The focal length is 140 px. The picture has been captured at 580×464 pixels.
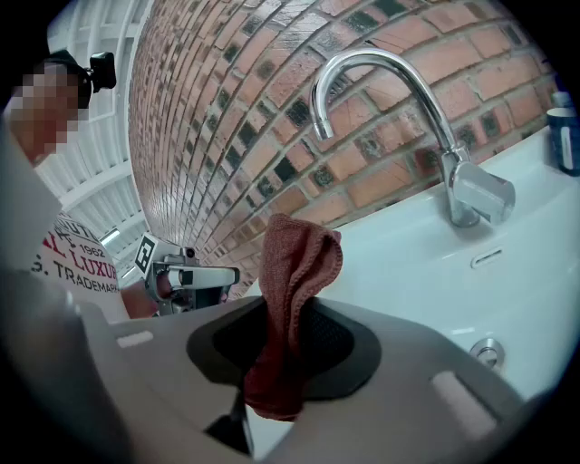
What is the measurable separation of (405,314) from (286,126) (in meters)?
0.357

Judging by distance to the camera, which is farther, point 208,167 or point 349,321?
point 208,167

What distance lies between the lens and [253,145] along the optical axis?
0.278 meters

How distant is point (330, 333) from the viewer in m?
0.064

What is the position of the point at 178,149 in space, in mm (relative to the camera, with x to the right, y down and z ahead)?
(-433, -317, 405)

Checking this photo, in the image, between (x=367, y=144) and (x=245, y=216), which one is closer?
(x=367, y=144)

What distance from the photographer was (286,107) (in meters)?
0.204

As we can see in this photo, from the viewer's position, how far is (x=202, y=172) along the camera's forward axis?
0.413m

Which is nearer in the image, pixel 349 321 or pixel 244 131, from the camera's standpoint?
pixel 349 321

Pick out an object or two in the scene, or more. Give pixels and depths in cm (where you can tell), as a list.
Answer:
- cloth (295, 262): 9.3 cm
- curved faucet (381, 56)

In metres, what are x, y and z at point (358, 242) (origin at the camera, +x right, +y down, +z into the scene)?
(0.135, 0.025, 0.250)

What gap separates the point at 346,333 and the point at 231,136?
404 mm

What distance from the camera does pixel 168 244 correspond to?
7.56 inches

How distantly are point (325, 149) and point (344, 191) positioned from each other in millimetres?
87

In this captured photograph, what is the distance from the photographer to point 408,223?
0.619ft

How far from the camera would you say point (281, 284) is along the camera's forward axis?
0.090 metres

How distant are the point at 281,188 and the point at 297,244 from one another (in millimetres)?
241

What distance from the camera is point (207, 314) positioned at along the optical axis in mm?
62
